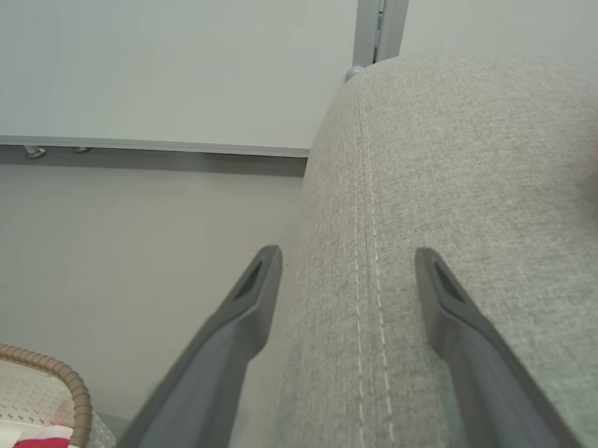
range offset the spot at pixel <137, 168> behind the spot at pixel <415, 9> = 10.1 in
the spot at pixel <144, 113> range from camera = 24.9 in
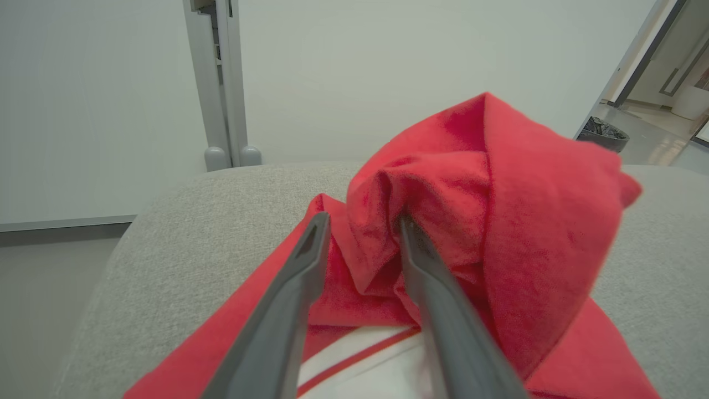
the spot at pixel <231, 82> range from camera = 18.8 in
